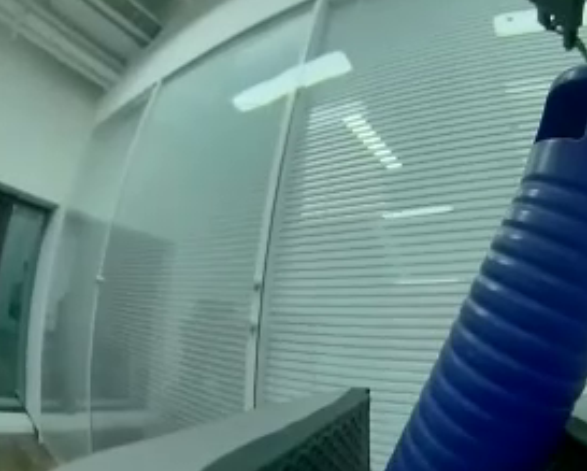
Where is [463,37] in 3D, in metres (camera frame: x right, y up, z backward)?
(0.409, 0.546, -0.703)

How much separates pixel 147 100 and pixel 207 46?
51.6 centimetres

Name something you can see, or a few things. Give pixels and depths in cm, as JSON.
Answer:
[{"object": "blue ribbed handle", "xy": [538, 325], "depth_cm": 4.3}]

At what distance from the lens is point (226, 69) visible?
4.466 feet

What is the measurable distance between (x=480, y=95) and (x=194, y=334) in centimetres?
109.6

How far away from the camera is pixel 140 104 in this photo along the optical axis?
1.876m

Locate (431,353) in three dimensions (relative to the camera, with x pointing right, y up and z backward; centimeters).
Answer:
(27.0, -25.3, -60.9)

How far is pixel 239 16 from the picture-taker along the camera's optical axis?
1432mm

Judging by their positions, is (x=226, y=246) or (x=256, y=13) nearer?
(x=226, y=246)

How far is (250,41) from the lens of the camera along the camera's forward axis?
1318 mm

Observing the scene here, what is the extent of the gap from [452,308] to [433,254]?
0.408 feet

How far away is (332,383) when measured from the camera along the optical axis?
752mm

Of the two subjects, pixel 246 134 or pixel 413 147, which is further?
pixel 246 134

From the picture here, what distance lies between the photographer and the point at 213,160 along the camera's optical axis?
1222mm

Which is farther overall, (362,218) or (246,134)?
(246,134)

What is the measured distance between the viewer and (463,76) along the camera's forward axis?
0.680m

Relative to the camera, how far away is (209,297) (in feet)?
3.520

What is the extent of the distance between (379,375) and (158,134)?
1.471 m
